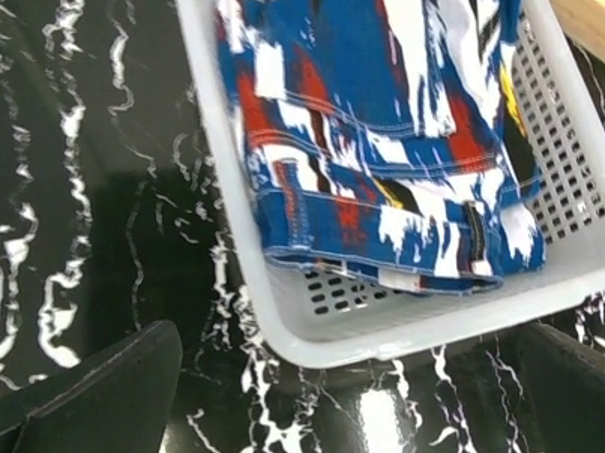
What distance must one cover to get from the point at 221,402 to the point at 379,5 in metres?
0.326

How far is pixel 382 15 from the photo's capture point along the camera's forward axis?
46.4 centimetres

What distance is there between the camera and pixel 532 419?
430 mm

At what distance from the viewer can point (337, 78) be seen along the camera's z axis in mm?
452

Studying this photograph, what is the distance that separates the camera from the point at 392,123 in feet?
1.454

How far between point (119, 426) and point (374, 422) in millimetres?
339

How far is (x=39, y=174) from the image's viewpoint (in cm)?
46.8

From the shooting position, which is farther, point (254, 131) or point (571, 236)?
point (571, 236)

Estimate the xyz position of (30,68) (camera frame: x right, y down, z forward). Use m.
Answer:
(-0.217, -0.127, 0.499)

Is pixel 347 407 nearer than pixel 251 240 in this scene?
No

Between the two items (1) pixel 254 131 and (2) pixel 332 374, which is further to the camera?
(2) pixel 332 374

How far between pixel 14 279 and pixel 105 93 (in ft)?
0.536

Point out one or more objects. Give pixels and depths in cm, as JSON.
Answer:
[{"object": "blue trousers", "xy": [376, 116], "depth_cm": 44.5}]

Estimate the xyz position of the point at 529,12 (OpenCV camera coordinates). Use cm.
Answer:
(17.2, -16.2, 43.4)

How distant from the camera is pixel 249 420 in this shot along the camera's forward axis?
0.417 m

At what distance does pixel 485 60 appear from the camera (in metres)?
0.429

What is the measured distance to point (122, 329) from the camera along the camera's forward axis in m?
0.433

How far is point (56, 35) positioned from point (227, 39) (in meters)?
0.172
